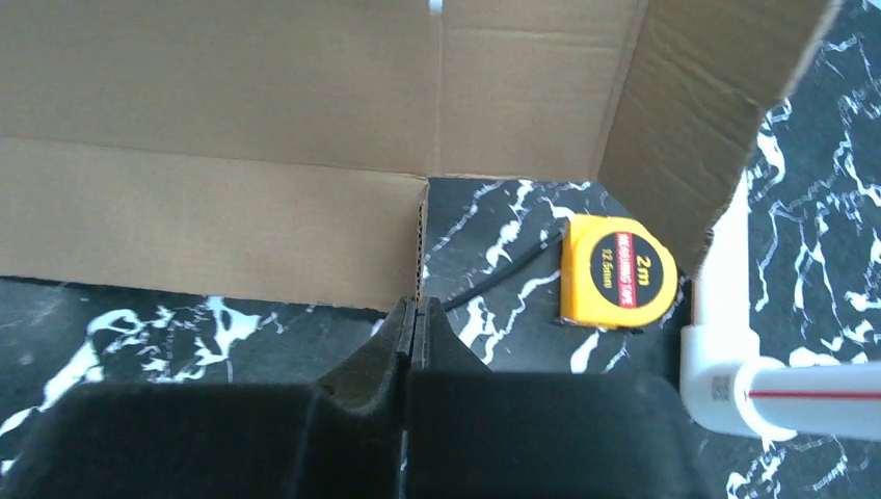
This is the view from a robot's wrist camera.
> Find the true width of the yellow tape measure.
59 millimeters
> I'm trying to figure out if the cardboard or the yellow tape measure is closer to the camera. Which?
The closer one is the cardboard.
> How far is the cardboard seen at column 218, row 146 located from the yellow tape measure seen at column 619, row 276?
roughly 195 millimeters
